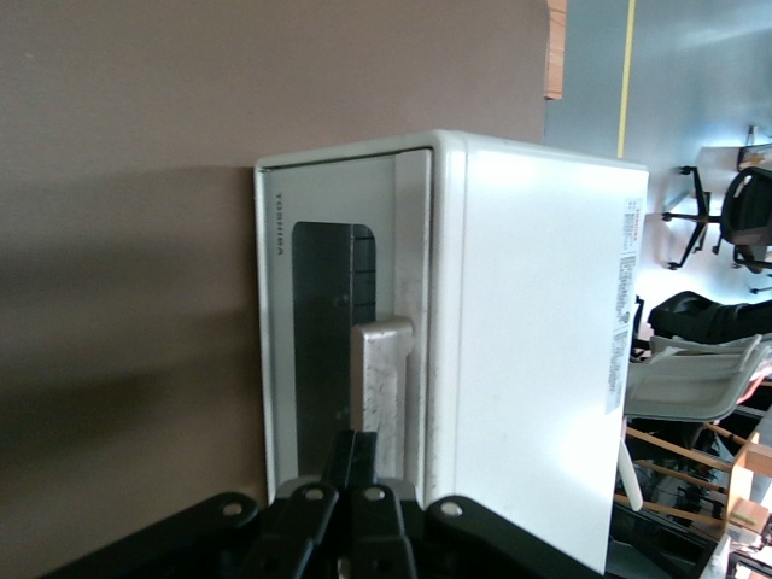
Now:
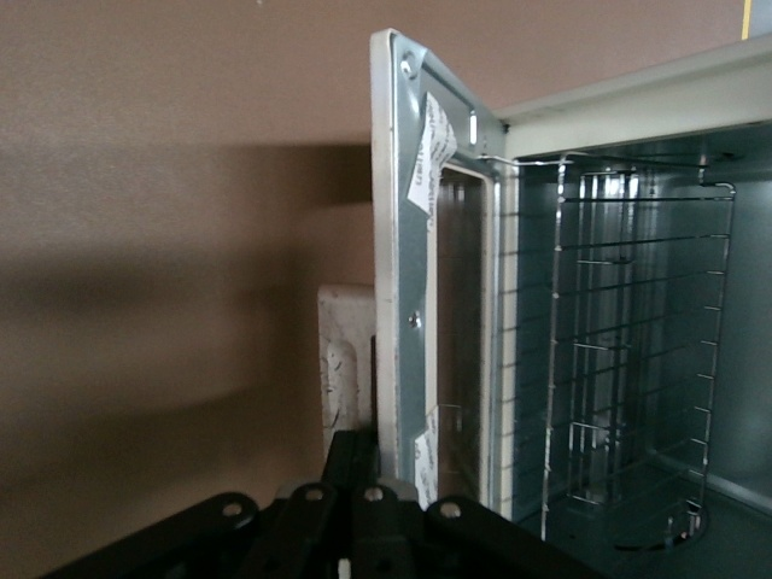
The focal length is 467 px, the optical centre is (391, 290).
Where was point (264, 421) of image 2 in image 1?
[45, 424]
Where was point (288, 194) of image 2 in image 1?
[67, 224]
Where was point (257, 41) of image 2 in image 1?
[26, 88]
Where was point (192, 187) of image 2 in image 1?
out of view
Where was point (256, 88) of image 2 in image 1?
[27, 130]
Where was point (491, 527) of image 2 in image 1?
on the gripper
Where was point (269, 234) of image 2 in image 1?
[46, 259]
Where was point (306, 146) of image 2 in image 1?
[85, 181]
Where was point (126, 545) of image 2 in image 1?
on the gripper
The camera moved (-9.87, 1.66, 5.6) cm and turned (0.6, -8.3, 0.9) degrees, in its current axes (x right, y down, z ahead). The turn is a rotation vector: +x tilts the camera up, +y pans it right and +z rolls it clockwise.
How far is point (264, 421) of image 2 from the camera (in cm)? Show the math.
Same point in image 1: (45, 424)
Lens distortion: small
Corrected for the turn = (45, 424) rotated by (-0.6, 8.3, -0.9) degrees = (141, 422)
Shift in x = 141 - 264 = -123 px
Pixels from centre = 141 - 391 = -250 px
Depth = (focal length * move right - pixels from centre * move ahead) / shift = (467 * (-9.87) - (-250) * 5.6) / (-123) = (-4609.29 - (-1400)) / (-123) = -3209.29 / (-123) = 26.1 cm
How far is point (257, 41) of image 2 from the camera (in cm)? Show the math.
Same point in image 1: (26, 88)
Lens distortion: small
Corrected for the turn = (26, 88) rotated by (-0.6, 8.3, -0.9) degrees = (123, 117)
Shift in x = 123 - 257 = -134 px
Pixels from centre = 123 - 391 = -268 px
Depth = (focal length * move right - pixels from centre * move ahead) / shift = (467 * (-9.87) - (-268) * 5.6) / (-134) = (-4609.29 - (-1500.8)) / (-134) = -3108.49 / (-134) = 23.2 cm
